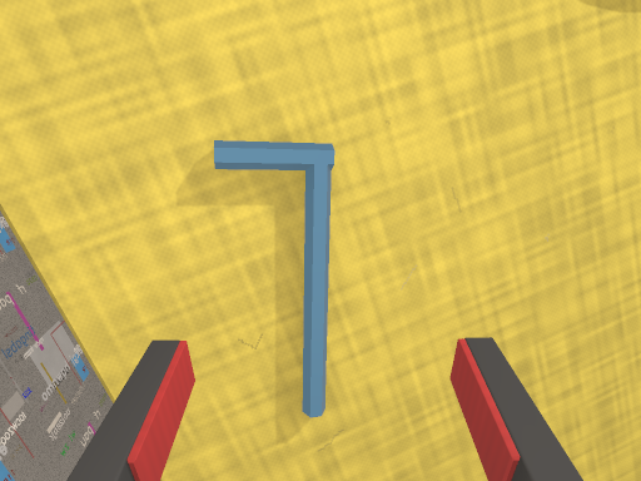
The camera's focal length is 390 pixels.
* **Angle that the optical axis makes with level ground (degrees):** 73
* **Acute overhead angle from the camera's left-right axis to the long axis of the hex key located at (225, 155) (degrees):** 89
